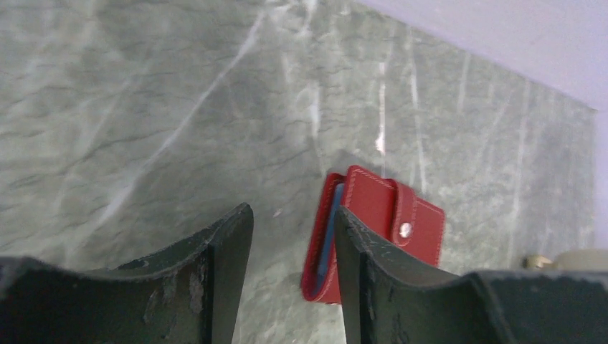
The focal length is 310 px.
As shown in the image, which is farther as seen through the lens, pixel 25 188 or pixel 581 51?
pixel 581 51

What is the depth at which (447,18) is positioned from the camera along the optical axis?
0.242 meters

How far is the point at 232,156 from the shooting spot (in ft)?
0.482

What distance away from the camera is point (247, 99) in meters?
0.151

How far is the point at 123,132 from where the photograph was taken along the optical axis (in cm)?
12.0

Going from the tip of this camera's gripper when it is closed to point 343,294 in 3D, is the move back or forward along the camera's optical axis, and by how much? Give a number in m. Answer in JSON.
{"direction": "back", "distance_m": 0.038}

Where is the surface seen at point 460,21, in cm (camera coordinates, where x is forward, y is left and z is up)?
(24.9, -12.8, 12.4)

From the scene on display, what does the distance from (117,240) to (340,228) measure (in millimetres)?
87

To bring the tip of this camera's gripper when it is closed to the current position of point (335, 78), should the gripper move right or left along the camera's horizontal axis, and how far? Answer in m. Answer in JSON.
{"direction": "right", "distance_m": 0.026}

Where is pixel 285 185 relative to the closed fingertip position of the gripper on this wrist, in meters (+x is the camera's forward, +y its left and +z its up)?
(0.015, 0.003, 0.012)

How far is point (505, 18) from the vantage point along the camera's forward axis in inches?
10.30

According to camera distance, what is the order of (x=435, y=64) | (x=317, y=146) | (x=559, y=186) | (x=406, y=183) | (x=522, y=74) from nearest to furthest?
(x=317, y=146) → (x=406, y=183) → (x=435, y=64) → (x=522, y=74) → (x=559, y=186)

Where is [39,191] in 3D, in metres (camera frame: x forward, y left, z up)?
(0.105, 0.091, -0.006)

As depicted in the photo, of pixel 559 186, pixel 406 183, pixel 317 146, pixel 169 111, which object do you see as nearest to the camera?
pixel 169 111

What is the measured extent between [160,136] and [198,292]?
0.075 m

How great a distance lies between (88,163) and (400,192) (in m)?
0.161

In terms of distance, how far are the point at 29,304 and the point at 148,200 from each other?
97 mm

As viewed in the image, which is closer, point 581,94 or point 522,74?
point 522,74

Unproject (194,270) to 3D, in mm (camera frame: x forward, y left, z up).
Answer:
(75, 26, -24)

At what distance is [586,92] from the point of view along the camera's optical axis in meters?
0.457

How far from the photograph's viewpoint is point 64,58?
0.359 ft

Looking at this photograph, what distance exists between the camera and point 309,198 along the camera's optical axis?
173 mm

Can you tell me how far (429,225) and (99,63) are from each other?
0.673 ft

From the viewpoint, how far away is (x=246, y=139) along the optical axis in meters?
0.151

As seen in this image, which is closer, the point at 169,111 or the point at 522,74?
the point at 169,111

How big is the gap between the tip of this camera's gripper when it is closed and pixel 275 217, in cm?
1.5

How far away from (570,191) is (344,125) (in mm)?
474
